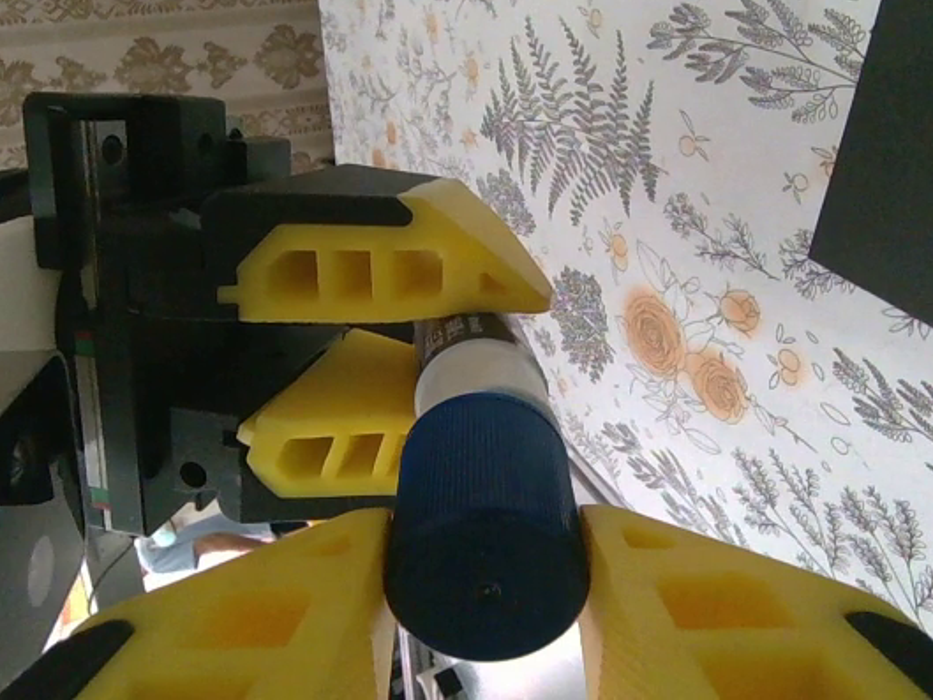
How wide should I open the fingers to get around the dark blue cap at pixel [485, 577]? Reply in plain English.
The estimated width of the dark blue cap at pixel [485, 577] is 2.3 centimetres.
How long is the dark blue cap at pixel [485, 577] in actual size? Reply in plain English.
The object referred to as the dark blue cap at pixel [485, 577] is roughly 3.4 centimetres long.
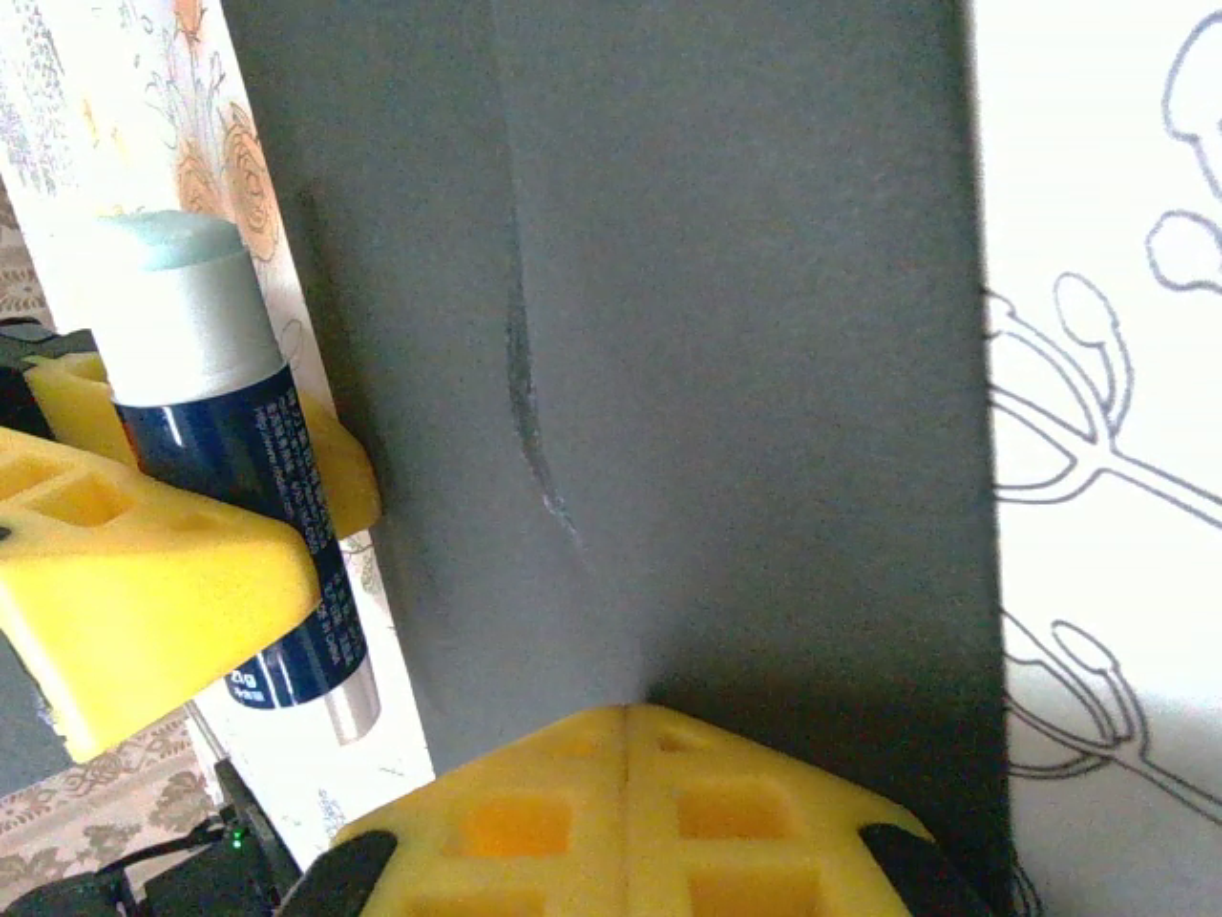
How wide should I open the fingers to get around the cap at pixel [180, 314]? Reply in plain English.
The estimated width of the cap at pixel [180, 314] is 2.3 centimetres.
